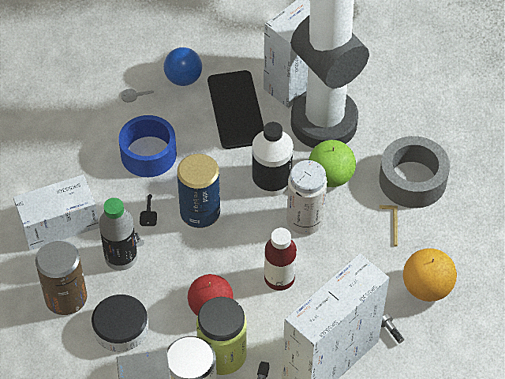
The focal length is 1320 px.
Query: Estimate the camera's range to the key near [148, 215]. In m, please. Roughly is fine.
Result: 2.2 m
Query: Depth to the bottle near [117, 235], please. In m, please. Roughly is fine.
Result: 2.0 m
Query: How far away does the spot at pixel [195, 146] sit from the point where this was shot, in m? Roughly is fine.
Result: 2.2 m
